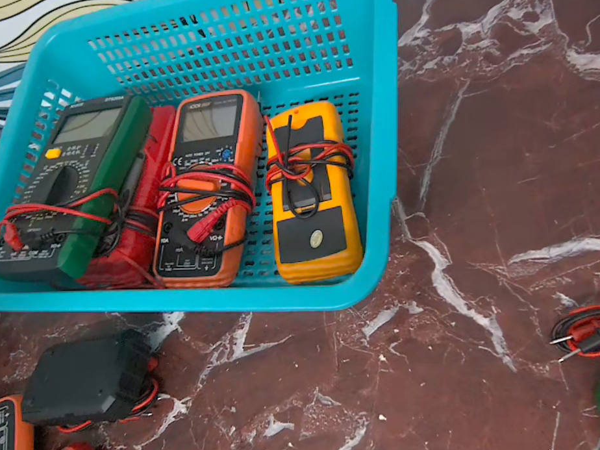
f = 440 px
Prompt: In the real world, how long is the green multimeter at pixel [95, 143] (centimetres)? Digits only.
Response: 16.9

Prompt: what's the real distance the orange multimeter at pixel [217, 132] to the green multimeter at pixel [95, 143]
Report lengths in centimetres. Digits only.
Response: 10.2

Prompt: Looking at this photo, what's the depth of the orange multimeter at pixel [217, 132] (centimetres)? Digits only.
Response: 40.0

